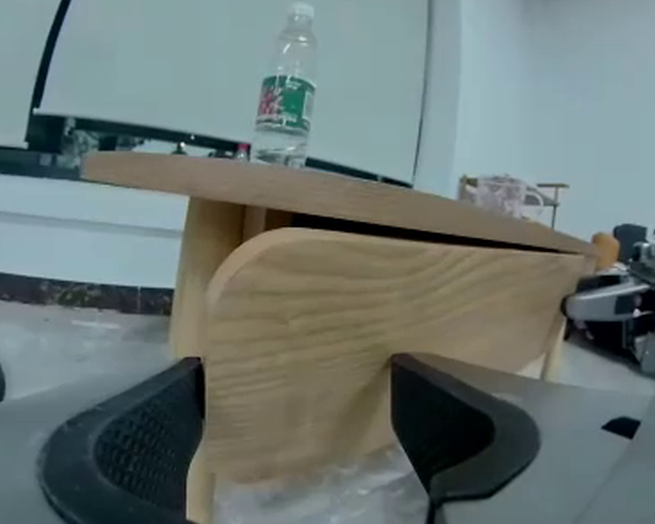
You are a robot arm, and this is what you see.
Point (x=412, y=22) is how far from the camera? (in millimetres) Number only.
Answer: 1139
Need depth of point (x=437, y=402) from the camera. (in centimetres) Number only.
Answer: 7.2
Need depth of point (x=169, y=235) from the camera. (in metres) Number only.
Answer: 0.720
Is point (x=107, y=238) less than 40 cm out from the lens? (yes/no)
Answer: No.
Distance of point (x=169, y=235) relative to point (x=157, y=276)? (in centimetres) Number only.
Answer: 13.8
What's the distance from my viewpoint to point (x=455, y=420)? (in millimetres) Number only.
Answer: 65
